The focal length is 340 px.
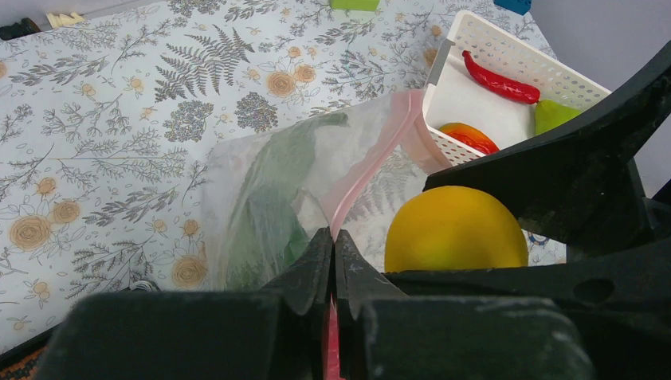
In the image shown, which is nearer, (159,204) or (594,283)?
(594,283)

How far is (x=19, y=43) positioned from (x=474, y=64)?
636 millimetres

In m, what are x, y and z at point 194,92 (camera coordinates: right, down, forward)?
(-0.196, -0.135, 0.473)

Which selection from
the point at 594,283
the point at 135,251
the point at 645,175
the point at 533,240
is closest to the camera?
the point at 594,283

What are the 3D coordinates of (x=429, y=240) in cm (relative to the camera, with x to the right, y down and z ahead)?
(3.8, 2.0, 13.7)

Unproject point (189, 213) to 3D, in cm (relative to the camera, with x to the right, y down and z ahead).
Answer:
(-18.7, 2.9, 43.8)

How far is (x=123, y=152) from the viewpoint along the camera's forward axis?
1.432 ft

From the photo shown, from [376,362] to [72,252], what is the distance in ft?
1.600

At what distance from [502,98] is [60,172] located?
65.8 centimetres

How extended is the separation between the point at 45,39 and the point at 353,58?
416 millimetres

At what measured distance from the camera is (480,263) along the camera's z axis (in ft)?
0.424

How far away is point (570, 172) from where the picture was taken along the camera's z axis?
0.510ft

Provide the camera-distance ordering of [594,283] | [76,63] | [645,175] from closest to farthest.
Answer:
[594,283]
[76,63]
[645,175]

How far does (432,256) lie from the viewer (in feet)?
0.437

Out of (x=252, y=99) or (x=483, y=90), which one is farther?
(x=483, y=90)

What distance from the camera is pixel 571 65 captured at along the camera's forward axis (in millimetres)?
645

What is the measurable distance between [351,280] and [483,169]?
0.113 meters

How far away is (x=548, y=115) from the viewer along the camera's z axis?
0.546 metres

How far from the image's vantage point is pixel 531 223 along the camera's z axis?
0.584 feet

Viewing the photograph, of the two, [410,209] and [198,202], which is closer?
[410,209]

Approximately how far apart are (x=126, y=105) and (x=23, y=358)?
303mm

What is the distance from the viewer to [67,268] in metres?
0.396

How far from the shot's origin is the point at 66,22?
45.8 centimetres
